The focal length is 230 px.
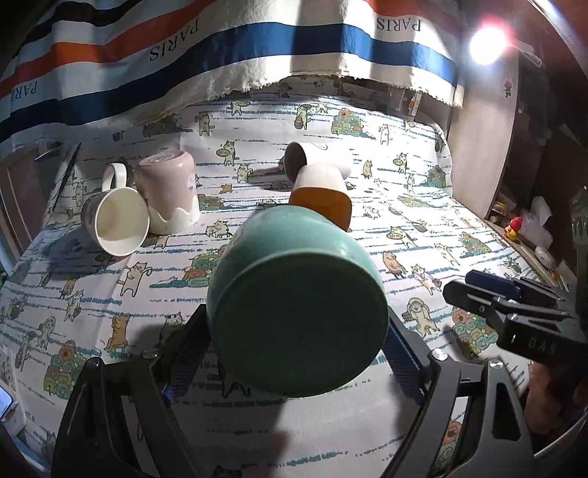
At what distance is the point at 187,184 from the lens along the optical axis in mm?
249

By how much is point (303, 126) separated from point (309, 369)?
1.454 ft

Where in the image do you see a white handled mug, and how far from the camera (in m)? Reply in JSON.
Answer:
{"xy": [118, 221], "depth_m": 0.237}

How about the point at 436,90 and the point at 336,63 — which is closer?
the point at 336,63

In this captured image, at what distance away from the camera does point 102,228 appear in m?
0.225

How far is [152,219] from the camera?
0.243 m

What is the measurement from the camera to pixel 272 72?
10.93 inches

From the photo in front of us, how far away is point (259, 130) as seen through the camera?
0.403 m

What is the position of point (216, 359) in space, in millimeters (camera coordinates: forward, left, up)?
(146, 57, -85)

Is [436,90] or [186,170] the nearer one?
[186,170]

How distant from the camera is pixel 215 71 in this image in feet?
0.812

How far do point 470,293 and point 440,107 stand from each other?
588 mm

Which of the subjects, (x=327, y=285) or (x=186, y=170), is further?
(x=186, y=170)

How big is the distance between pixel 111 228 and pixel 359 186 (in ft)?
1.441

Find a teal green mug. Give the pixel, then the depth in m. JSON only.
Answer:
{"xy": [298, 305], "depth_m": 0.076}

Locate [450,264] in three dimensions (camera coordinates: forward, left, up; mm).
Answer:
(248, -209, -25)

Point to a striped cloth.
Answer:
(221, 55)

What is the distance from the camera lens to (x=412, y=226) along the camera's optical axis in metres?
0.311

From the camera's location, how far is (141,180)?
215 mm

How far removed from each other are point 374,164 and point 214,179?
1.144 ft
